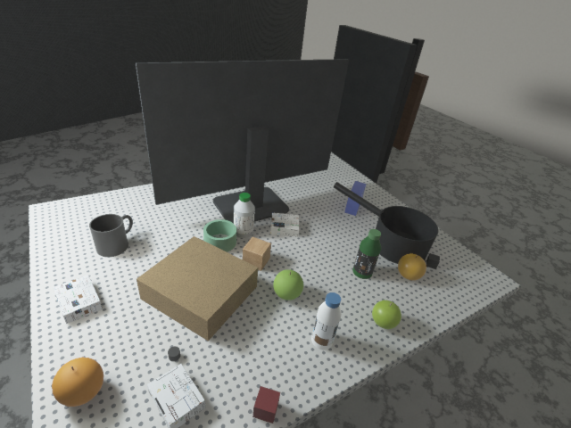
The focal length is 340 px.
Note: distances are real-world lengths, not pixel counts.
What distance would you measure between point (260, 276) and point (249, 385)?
0.29 m

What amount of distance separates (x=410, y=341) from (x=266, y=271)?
0.39 m

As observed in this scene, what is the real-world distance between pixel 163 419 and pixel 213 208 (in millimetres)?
649

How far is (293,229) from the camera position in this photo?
1.03m

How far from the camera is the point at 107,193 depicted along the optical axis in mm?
1135

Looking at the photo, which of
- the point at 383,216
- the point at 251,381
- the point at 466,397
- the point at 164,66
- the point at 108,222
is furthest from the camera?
the point at 466,397

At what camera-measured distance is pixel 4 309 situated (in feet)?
5.74

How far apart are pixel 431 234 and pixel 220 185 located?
649mm

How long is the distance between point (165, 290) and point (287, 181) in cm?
69.6

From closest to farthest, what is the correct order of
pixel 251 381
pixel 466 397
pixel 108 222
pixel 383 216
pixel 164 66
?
pixel 251 381, pixel 164 66, pixel 108 222, pixel 383 216, pixel 466 397

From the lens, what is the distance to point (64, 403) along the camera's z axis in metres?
0.57

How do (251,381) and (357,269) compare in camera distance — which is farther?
(357,269)

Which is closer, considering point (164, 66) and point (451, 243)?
point (164, 66)

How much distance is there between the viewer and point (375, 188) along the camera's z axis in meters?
1.34

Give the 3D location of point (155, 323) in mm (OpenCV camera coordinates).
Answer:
(-284, 239, 755)

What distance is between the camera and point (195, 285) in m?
0.76

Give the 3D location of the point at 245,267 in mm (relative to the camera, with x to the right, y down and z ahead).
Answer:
(-95, 127, 826)

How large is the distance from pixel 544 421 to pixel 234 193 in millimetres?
1735

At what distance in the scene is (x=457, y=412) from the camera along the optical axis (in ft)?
5.12

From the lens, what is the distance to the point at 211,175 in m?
1.01

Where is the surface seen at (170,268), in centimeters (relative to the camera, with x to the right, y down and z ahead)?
(-26.5, 12.7, 79.7)

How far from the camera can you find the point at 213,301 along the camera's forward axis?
732 mm

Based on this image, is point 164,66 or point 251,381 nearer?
point 251,381
